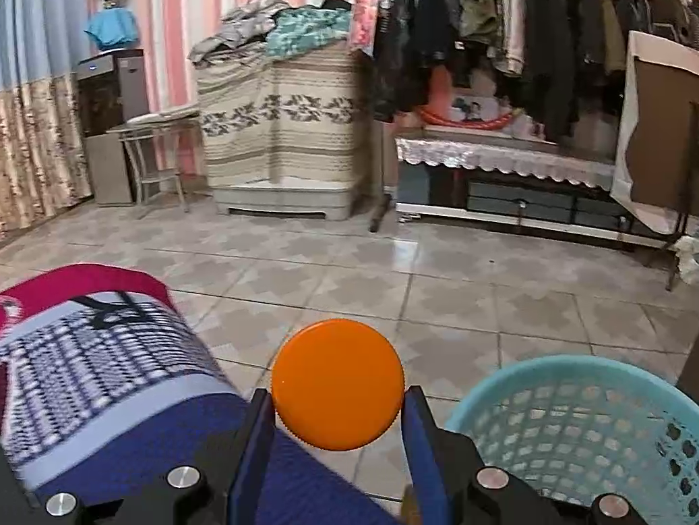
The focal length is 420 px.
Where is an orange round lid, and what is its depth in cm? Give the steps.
Position in the image: (338, 385)
Opposite edges: (313, 324), (363, 447)
Size in the image = sqrt((363 - 313)**2 + (447 - 324)**2) = 133 px
Actual size ~ 3.7 cm
Depth = focal length * actual size / size in the image = 420 * 3.7 / 133 = 11.7 cm
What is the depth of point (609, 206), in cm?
161.4
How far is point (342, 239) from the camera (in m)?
1.783
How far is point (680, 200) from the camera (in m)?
1.233
